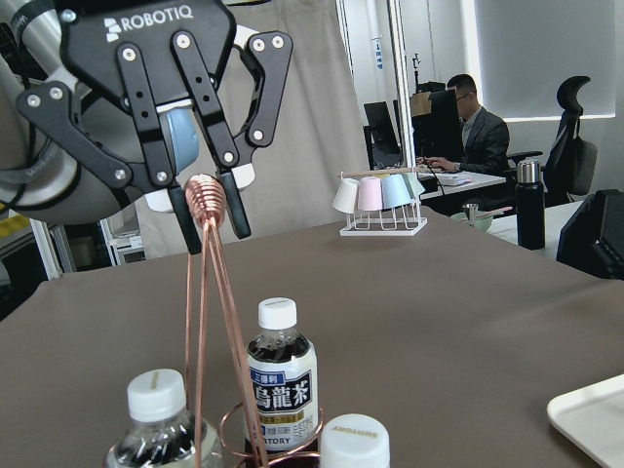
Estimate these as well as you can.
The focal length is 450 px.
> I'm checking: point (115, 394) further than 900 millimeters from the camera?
No
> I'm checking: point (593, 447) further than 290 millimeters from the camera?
Yes
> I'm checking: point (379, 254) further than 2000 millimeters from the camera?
No
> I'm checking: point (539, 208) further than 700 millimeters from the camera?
Yes
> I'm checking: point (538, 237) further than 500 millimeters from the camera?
Yes
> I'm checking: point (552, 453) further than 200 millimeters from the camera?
Yes
